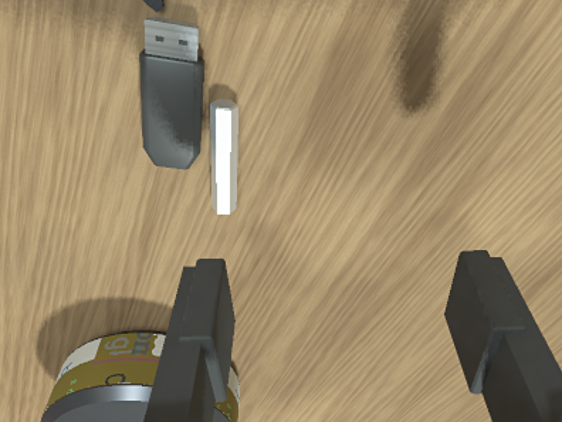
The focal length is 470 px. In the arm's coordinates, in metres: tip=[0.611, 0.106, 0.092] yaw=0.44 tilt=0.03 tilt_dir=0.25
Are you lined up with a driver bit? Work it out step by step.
Driver bit: pixel (223, 155)
Where the gripper would land: (323, 179)
Gap right in the image ≈ -0.033 m
Gap up in the image ≈ 0.016 m
Image right, in the arm's axes = (cos(yaw), sin(yaw)) = (cos(0.44), sin(0.44)) = (0.905, 0.426)
Image up, in the arm's axes = (-sin(yaw), cos(yaw)) = (-0.426, 0.905)
Move = gap right × image right + gap up × image up = -0.033 × (0.905, 0.426) + 0.016 × (-0.426, 0.905) = (-0.037, 0.000) m
New position = tip + move = (0.611, 0.106) + (-0.037, 0.000) = (0.574, 0.106) m
Distance to move = √((-0.037)² + 0.000²) = 0.037 m
Lined up (within 0.02 m)? 0.037 ≥ 0.02, so no
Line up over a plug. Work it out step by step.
Plug: pixel (171, 93)
Where the gripper would land: (323, 179)
Gap right in the image ≈ -0.046 m
Gap up in the image ≈ 0.037 m
Image right, in the arm's axes = (cos(yaw), sin(yaw)) = (cos(0.44), sin(0.44)) = (0.905, 0.426)
Image up, in the arm's axes = (-sin(yaw), cos(yaw)) = (-0.426, 0.905)
Move = gap right × image right + gap up × image up = -0.046 × (0.905, 0.426) + 0.037 × (-0.426, 0.905) = (-0.057, 0.014) m
New position = tip + move = (0.611, 0.106) + (-0.057, 0.014) = (0.554, 0.120) m
Distance to move = √((-0.057)² + 0.014²) = 0.059 m
Lined up already (within 0.02 m)? 0.059 ≥ 0.02, so no
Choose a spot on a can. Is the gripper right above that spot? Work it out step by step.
Can: pixel (122, 392)
Where the gripper would land: (323, 179)
Gap right in the image ≈ -0.081 m
Gap up in the image ≈ -0.072 m
Image right, in the arm's axes = (cos(yaw), sin(yaw)) = (cos(0.44), sin(0.44)) = (0.905, 0.426)
Image up, in the arm's axes = (-sin(yaw), cos(yaw)) = (-0.426, 0.905)
Move = gap right × image right + gap up × image up = -0.081 × (0.905, 0.426) + (-0.072) × (-0.426, 0.905) = (-0.043, -0.100) m
New position = tip + move = (0.611, 0.106) + (-0.043, -0.100) = (0.568, 0.006) m
Distance to move = √((-0.043)² + (-0.100)²) = 0.109 m
Lined up (within 0.02 m)? 0.109 ≥ 0.02, so no
